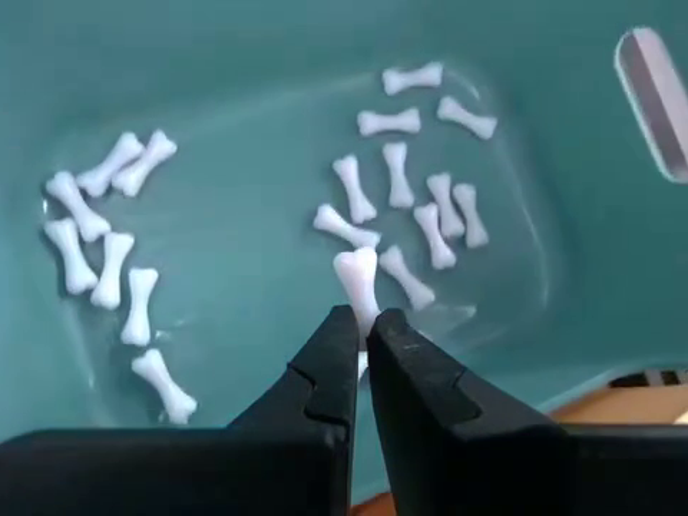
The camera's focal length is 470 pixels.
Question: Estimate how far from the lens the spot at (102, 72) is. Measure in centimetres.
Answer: 13.2 centimetres.

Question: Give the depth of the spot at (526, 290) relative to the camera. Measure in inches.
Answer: 7.1 inches.

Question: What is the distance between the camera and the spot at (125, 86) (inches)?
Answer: 5.6 inches.

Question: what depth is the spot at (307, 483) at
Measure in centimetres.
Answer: 3.5 centimetres.

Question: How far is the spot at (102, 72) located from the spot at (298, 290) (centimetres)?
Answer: 9.0 centimetres.

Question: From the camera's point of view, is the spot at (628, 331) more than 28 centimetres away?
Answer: No.

